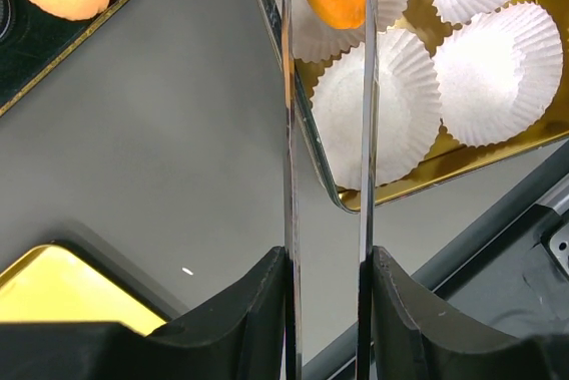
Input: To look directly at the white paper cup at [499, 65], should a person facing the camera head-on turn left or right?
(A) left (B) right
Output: A
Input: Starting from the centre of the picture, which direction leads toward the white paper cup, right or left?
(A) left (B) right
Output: B
